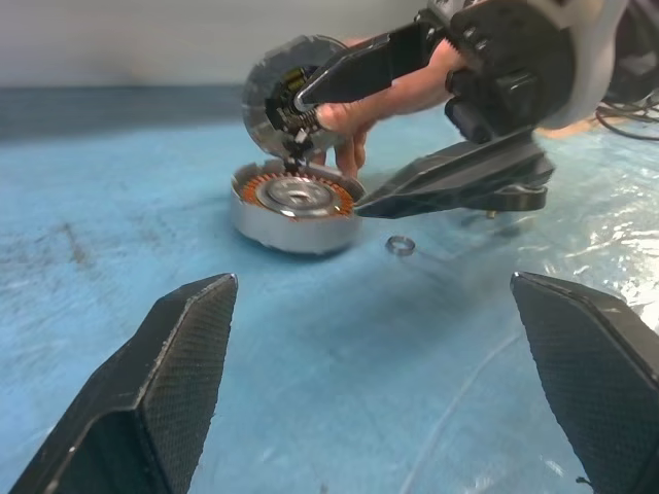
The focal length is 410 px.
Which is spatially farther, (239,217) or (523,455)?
(239,217)

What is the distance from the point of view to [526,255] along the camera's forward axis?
29.9 centimetres

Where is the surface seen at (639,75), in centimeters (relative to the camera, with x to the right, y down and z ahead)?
(14.2, -8.0, 18.4)

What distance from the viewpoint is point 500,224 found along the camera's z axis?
336 millimetres

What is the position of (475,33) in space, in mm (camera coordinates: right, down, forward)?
(61, -90, 167)

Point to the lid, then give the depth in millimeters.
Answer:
[284,93], 251 millimeters

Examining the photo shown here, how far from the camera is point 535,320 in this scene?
0.286 ft

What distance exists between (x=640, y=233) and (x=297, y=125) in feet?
1.045

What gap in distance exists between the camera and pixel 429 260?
276 millimetres

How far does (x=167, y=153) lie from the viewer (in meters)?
0.372

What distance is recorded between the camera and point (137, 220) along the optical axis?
0.897 feet

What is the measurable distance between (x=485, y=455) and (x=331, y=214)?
0.498 ft

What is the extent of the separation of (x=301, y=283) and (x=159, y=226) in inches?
4.27

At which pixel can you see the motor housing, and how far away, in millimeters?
(295, 207), 254 millimeters

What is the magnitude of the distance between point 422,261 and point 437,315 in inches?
2.08

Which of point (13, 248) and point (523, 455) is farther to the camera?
point (13, 248)

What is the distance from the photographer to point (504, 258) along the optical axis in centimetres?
29.2

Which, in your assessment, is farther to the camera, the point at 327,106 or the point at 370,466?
the point at 327,106

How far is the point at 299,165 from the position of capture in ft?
0.931
